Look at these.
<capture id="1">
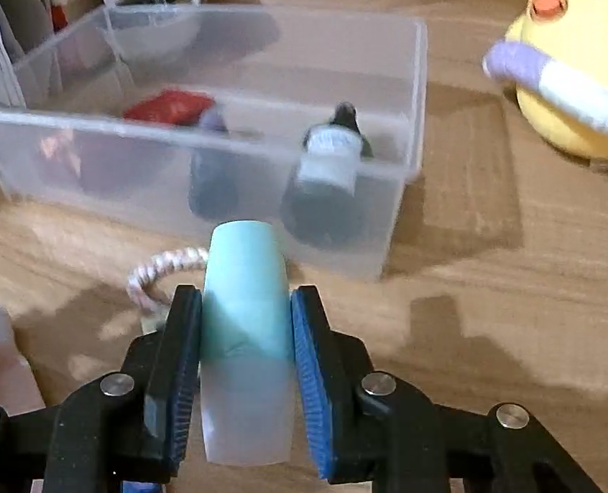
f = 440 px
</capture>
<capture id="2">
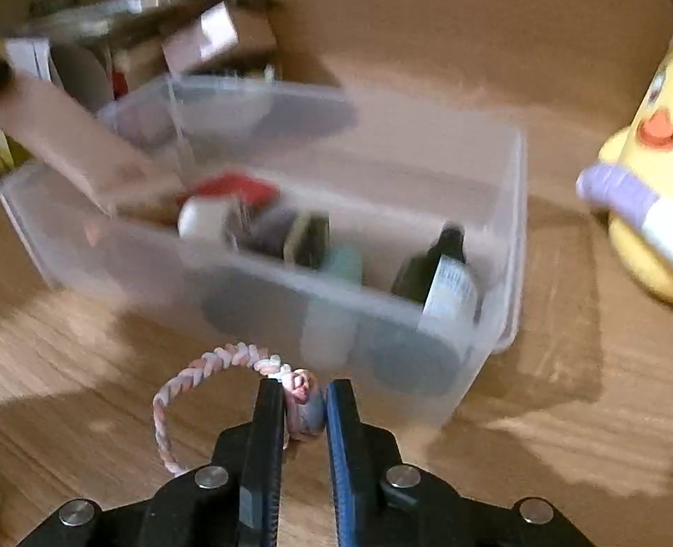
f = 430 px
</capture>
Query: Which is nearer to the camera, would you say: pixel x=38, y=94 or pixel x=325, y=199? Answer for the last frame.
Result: pixel x=38, y=94
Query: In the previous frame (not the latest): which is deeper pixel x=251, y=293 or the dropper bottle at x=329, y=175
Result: the dropper bottle at x=329, y=175
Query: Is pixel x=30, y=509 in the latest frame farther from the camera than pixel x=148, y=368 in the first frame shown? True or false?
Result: true
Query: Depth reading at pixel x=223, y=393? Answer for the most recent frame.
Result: 7.5in
